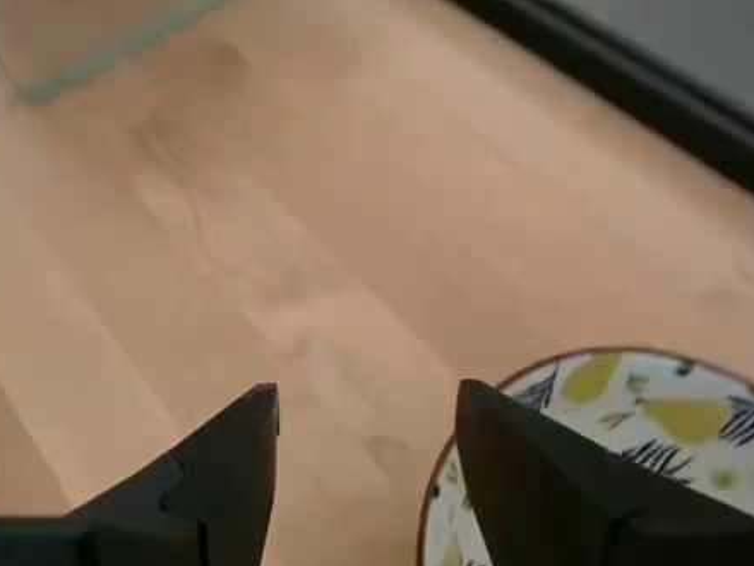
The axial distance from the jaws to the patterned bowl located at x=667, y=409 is 5 cm.
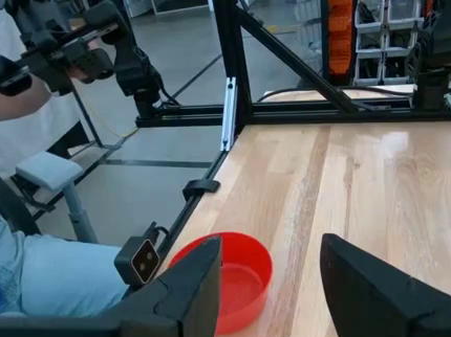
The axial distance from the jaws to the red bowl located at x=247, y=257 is 25 cm.
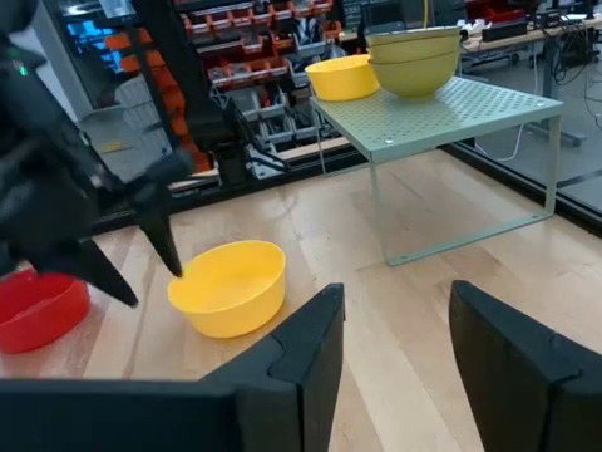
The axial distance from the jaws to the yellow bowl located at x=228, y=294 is 30 cm.
